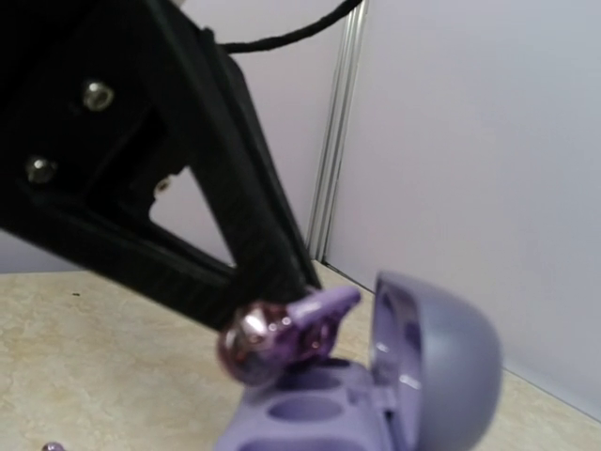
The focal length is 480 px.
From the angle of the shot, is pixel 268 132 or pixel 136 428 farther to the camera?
pixel 268 132

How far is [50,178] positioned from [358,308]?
692 mm

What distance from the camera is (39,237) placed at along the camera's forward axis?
0.318 feet

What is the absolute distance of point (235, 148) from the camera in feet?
0.313

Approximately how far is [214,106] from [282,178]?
849mm

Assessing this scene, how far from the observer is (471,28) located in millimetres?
709

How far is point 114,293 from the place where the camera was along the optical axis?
65.7cm

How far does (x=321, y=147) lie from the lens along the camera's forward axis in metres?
0.978

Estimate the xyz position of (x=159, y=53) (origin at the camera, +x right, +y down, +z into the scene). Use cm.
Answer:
(-2.7, -3.4, 8.9)

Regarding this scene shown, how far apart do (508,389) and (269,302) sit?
1.900 feet

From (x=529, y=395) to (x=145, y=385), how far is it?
1.513ft

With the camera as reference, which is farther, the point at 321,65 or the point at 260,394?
the point at 321,65

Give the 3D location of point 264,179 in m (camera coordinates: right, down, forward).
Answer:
(-0.007, -0.011, 0.110)

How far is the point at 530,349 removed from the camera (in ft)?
2.067

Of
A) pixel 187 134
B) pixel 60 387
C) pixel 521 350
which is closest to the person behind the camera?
pixel 187 134

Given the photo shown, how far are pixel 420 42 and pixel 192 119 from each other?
2.645ft

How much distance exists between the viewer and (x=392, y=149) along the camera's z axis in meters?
0.861

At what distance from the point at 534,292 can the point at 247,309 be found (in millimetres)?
649

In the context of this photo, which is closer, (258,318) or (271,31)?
(258,318)

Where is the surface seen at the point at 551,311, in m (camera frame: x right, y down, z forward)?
(0.351, 0.118, 0.606)

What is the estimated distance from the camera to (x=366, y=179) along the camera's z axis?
0.915 m

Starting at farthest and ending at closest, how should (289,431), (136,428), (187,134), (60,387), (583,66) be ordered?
1. (583,66)
2. (60,387)
3. (136,428)
4. (187,134)
5. (289,431)

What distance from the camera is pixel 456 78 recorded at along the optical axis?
2.422ft
